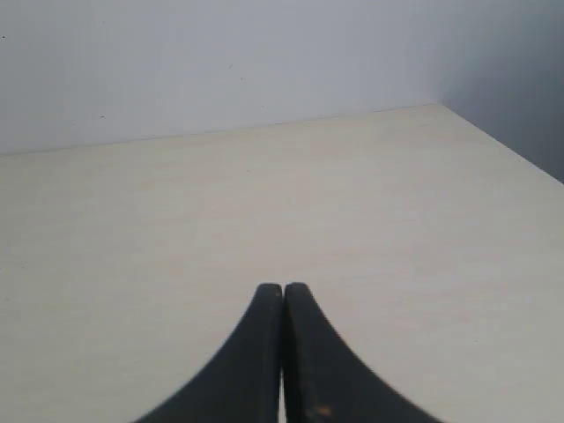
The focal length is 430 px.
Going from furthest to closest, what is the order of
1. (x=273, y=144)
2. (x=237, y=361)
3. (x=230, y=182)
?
1. (x=273, y=144)
2. (x=230, y=182)
3. (x=237, y=361)

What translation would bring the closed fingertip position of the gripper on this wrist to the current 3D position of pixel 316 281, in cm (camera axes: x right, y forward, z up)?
(3.0, 26.2, -4.4)

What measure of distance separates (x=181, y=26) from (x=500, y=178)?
0.441 m

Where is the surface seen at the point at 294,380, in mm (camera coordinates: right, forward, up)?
(3, 85, -36)

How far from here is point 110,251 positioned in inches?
16.93

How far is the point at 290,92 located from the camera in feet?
2.150

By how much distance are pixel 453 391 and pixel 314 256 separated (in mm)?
163

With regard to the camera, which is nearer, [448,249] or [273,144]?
[448,249]

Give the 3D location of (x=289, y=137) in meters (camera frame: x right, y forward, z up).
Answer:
(0.013, 0.636, 0.082)

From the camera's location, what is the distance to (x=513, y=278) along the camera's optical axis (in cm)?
37.5

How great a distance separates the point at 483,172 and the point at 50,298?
483 millimetres

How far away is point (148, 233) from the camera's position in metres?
0.451

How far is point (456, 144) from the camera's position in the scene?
596mm

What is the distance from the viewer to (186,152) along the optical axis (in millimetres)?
610

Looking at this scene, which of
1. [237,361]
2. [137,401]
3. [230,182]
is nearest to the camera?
[237,361]

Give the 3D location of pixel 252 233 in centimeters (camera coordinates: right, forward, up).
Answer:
(-2.9, 44.5, -4.2)

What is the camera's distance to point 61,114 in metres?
0.612

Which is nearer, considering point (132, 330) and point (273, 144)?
point (132, 330)

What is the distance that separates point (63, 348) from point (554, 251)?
42.8 cm

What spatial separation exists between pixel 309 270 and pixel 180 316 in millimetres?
119

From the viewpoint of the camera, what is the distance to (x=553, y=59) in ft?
2.324

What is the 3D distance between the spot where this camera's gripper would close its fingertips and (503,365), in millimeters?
256

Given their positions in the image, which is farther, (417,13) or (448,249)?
(417,13)

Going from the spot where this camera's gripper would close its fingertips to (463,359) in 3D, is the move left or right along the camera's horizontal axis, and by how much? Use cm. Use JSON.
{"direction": "right", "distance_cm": 12.8}

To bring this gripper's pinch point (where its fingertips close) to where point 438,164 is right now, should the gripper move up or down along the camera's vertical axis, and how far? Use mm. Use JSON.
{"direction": "up", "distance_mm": 70}

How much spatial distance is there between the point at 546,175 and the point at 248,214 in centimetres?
35.5

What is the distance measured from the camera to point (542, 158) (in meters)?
0.829
